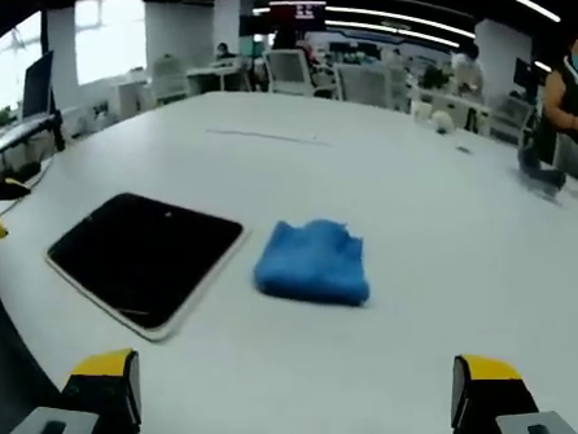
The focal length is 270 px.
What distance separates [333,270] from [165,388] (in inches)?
6.52

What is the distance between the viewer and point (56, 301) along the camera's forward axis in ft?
0.631

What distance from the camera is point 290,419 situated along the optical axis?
13.9 centimetres

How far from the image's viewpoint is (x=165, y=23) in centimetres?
433.9

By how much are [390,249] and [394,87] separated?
1.938m

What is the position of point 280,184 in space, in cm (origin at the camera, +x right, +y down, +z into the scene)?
(-1.2, -4.7, 39.5)

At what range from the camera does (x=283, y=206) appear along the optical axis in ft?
1.135

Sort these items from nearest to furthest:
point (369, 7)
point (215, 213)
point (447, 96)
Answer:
point (215, 213) → point (447, 96) → point (369, 7)

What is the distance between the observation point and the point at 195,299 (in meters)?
0.214

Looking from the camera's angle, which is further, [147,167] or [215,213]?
[147,167]

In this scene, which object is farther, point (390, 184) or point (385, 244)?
point (390, 184)

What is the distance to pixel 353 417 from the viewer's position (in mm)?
139

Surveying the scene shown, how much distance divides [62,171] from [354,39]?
240.00 inches

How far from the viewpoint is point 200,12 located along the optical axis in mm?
4872

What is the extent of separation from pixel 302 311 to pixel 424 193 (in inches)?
11.87

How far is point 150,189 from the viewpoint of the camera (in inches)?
14.99

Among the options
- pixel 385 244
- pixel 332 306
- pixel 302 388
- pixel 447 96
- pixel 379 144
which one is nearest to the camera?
pixel 302 388

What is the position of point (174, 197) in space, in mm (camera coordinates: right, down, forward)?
(-160, -29, 360)

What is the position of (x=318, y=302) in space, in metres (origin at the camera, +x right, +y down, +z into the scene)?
(0.025, 0.072, 0.222)

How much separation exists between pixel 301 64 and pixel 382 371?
222.2 cm

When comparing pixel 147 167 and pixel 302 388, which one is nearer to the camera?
pixel 302 388

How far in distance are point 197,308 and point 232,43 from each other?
668.4 centimetres

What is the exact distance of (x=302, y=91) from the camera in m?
2.089
